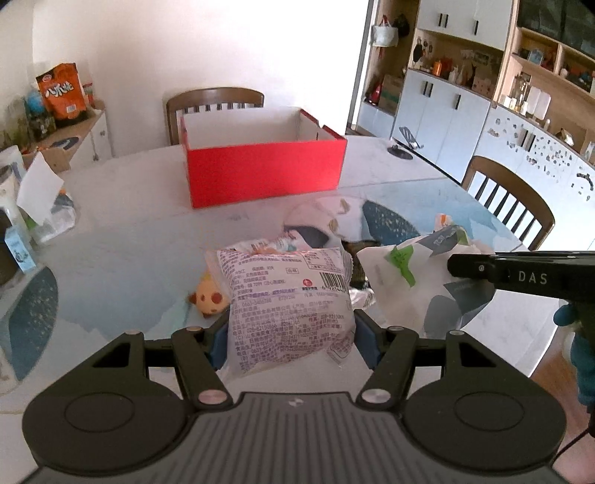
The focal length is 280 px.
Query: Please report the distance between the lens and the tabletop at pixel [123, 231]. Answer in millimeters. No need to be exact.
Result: Approximately 387 mm.
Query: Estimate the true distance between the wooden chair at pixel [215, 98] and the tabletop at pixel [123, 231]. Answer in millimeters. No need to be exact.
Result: Looks like 973 mm.
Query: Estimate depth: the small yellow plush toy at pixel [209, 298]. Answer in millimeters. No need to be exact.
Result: Maybe 303 mm.
